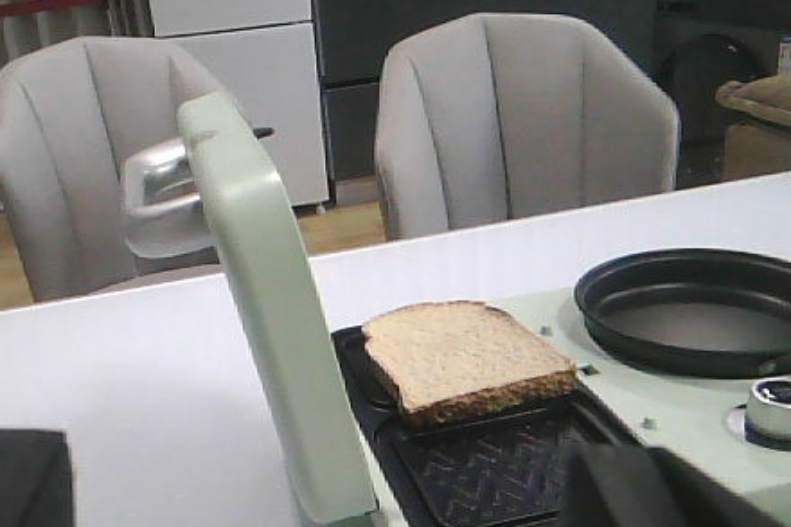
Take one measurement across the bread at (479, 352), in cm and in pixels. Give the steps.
Real span ~ 10.5 cm
Edge pixels: (379, 376), (542, 338)
Span in the image = sqrt((542 - 379)**2 + (376 - 338)**2) = 167 px
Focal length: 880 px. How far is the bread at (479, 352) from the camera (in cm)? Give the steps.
Depth = focal length * real span / span in the image = 880 * 10.5 / 167 = 55.3 cm
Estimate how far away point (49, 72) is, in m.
1.63
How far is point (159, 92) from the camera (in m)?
1.70
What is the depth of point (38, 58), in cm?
163.7
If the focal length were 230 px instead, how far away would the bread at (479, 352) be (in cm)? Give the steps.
Depth = focal length * real span / span in the image = 230 * 10.5 / 167 = 14.5 cm
